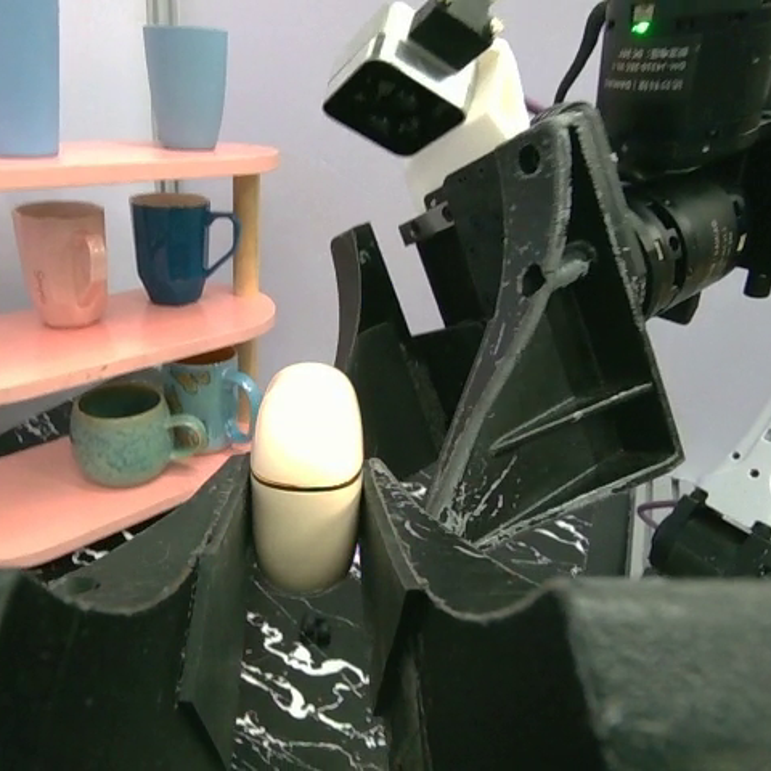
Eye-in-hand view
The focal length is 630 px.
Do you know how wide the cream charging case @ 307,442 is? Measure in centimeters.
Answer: 2 cm
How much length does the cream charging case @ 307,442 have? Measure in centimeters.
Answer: 5 cm
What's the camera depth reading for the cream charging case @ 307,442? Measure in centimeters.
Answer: 12 cm
